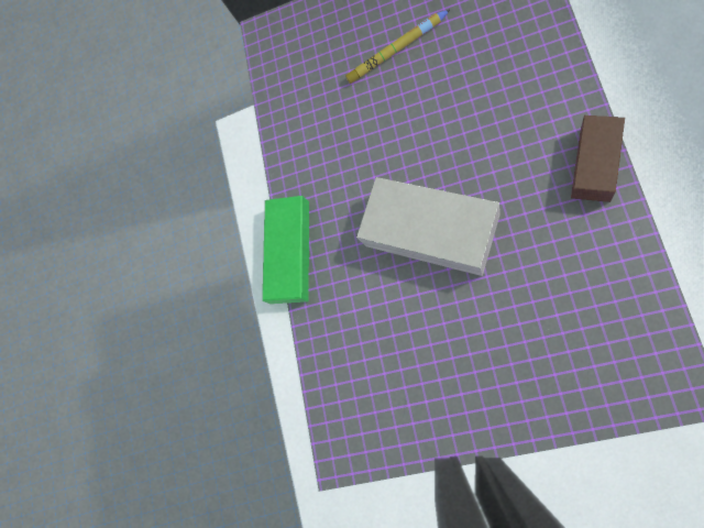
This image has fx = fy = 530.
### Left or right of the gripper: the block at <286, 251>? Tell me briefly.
The lateral correction needed for the block at <286, 251> is to the left.

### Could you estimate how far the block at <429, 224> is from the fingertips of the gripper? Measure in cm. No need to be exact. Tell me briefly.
From the fingertips, the distance to the block at <429, 224> comes to 34 cm.

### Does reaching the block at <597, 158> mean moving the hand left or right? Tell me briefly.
Relative to the end effector, the block at <597, 158> falls on the right.

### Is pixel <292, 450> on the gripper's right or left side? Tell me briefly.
Relative to the end effector, pixel <292, 450> falls on the left.

